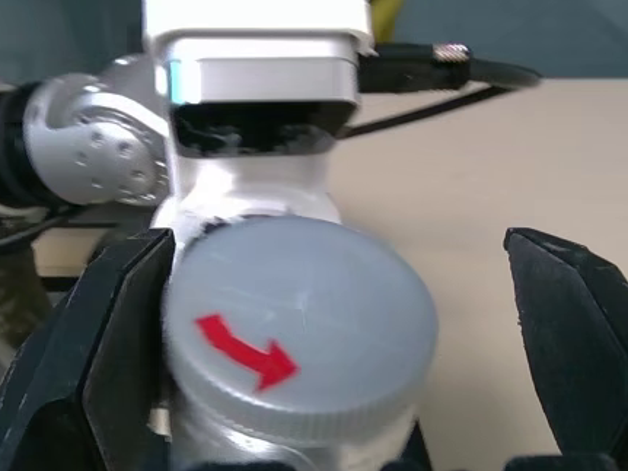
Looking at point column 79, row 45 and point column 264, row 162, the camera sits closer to point column 264, row 162.
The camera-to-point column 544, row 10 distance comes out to 0.958 m.
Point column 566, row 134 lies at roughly 0.522 m from the camera.
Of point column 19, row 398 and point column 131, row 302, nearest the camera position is point column 19, row 398.
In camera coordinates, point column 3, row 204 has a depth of 0.245 m.
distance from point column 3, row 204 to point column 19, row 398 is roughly 0.200 m
